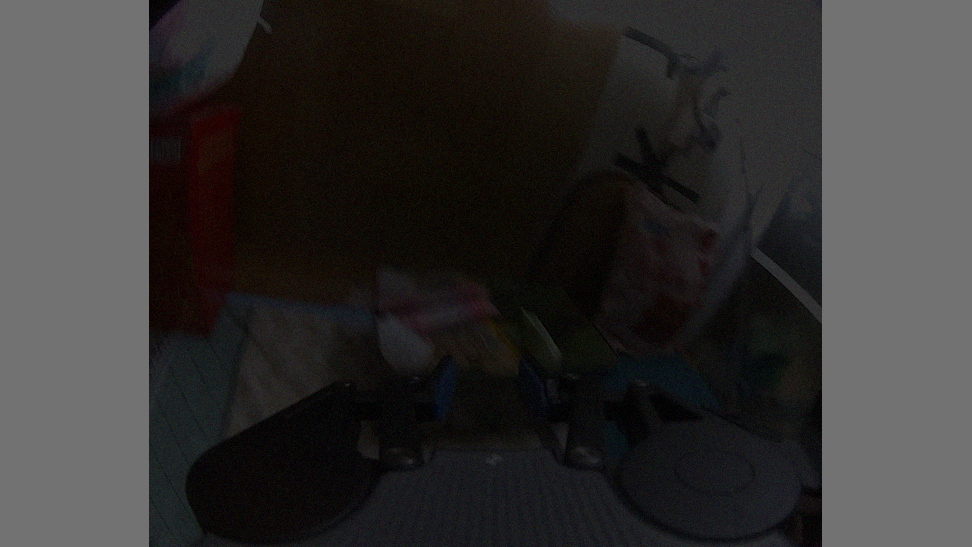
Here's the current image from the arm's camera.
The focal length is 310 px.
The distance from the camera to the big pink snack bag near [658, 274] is 37.0 cm.
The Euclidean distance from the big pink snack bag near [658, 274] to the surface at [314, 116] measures 43.0 cm.
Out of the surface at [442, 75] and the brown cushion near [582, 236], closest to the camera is the surface at [442, 75].
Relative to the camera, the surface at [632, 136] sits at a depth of 34.2 cm.
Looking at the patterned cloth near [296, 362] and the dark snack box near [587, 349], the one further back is the dark snack box.
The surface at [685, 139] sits 32.2 cm from the camera.
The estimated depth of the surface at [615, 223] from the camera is 39.1 cm.
